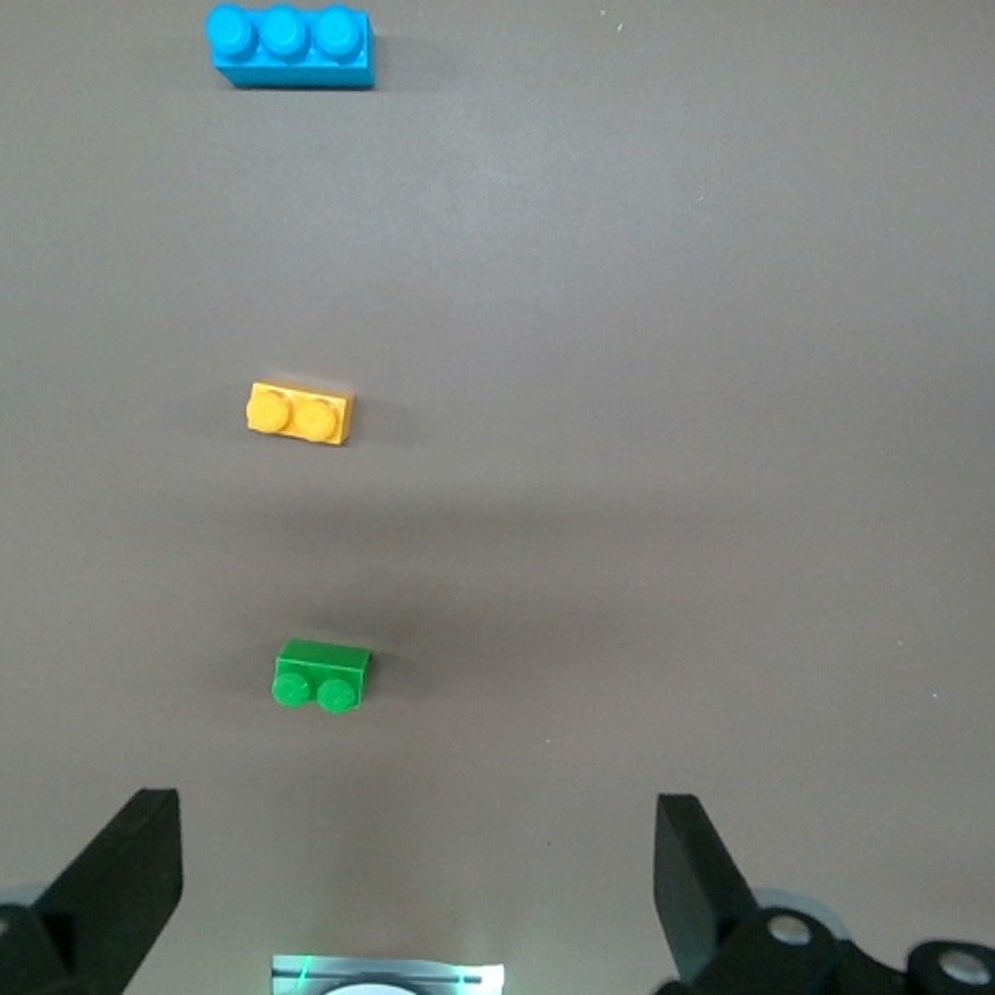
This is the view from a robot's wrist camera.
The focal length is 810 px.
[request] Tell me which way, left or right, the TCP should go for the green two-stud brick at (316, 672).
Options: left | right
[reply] left
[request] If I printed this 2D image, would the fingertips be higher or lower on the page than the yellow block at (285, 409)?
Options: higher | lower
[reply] lower
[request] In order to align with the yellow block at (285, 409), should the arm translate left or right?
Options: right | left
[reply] left
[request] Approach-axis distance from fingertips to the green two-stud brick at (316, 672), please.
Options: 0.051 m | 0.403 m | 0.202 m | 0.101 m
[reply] 0.403 m
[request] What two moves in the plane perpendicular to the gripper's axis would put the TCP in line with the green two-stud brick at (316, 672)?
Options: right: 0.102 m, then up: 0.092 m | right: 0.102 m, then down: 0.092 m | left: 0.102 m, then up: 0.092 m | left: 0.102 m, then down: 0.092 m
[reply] left: 0.102 m, then down: 0.092 m
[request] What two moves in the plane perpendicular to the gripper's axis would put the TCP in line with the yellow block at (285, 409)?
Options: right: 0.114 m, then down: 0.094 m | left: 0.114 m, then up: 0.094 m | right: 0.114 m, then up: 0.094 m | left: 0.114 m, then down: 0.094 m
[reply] left: 0.114 m, then up: 0.094 m
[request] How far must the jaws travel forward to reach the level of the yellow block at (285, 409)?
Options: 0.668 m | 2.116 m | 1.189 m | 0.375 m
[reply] 0.375 m
